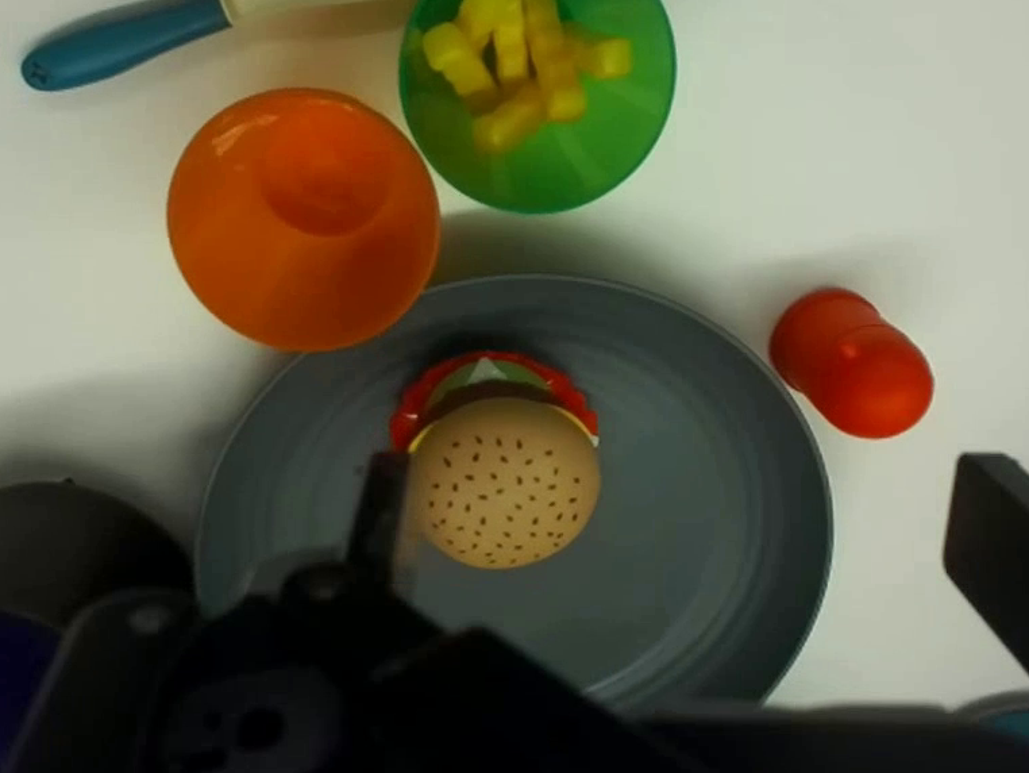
the red bottle-like toy at (x=854, y=362), width
(in cm)
Answer: 3.9
what is distance of the red bottle-like toy at (x=854, y=362) to the camera
(in cm)
Answer: 34.6
Okay, the green cup at (x=535, y=75) versus the plate at (x=698, y=410): which one's closer to the camera?
Answer: green cup
Range to the burger at (x=504, y=485)? (in cm)
Answer: 33.4
Along the viewing direction, how far away is the orange cup at (x=304, y=219)? (in cm)
Answer: 36.2
